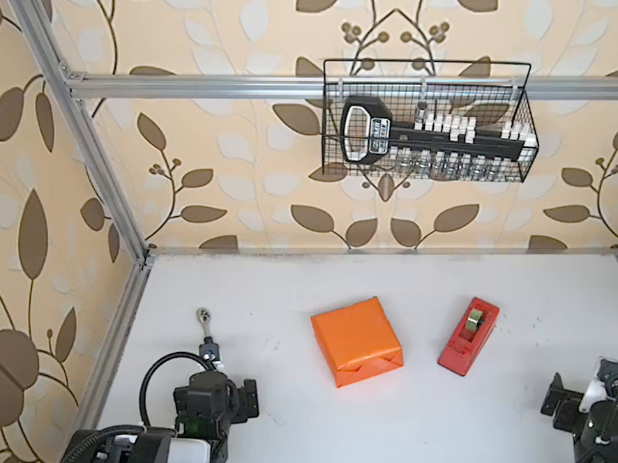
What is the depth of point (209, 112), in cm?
99.2
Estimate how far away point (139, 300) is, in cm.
115.6
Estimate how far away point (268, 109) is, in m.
0.980
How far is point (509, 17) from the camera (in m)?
0.856
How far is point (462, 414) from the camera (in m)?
0.984
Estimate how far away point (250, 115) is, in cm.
99.1
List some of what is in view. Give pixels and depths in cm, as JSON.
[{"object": "black socket set holder", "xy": [367, 130], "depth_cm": 85.2}]
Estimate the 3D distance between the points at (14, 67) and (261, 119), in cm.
41.4
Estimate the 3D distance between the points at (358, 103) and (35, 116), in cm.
56.3
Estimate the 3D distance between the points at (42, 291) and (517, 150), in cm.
85.3
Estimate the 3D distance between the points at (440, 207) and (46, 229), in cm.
78.9
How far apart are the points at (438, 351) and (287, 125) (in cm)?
54.1
